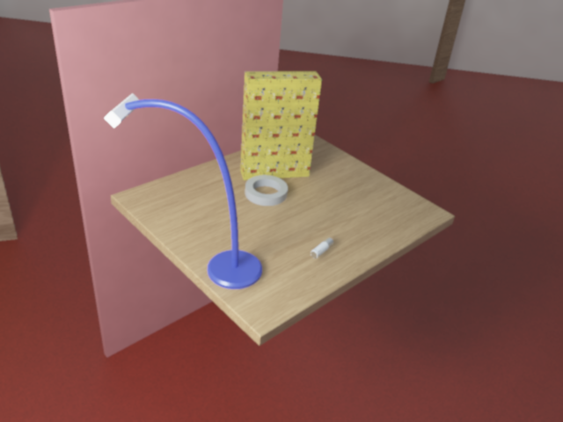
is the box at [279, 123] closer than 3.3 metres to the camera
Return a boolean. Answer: true
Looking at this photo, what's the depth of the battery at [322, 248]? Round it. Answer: Along the camera's viewing axis, the battery at [322, 248] is 1.3 metres out.
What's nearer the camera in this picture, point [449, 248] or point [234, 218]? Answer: Of the two, point [449, 248] and point [234, 218], the one nearest the camera is point [234, 218].
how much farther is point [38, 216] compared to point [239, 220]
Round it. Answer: The range offset of point [38, 216] beyond point [239, 220] is 1.2 metres.
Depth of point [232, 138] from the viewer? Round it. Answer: The camera is separated from point [232, 138] by 1.9 metres.
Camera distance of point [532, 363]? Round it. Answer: In this image, the depth of point [532, 363] is roughly 2.1 metres.
